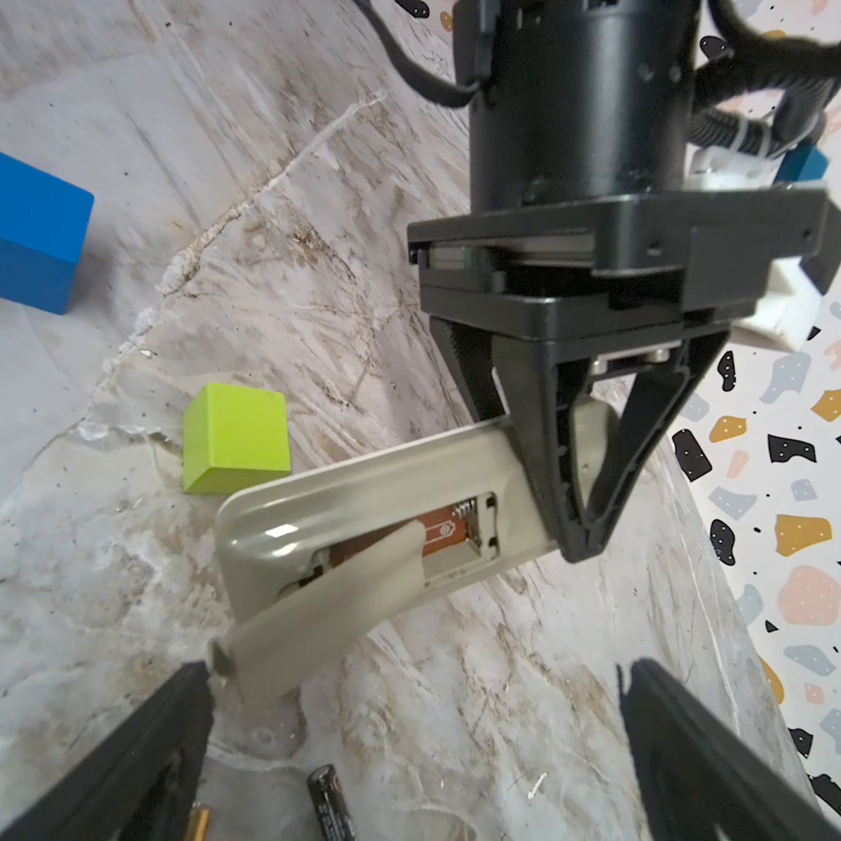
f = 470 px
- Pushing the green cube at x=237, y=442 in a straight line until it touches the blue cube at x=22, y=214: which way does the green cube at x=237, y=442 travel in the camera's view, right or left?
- Left.
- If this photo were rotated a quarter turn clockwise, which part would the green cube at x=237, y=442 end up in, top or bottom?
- Top.
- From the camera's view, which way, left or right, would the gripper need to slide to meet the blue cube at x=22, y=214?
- Left.
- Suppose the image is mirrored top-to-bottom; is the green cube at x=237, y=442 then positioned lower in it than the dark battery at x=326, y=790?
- Yes.
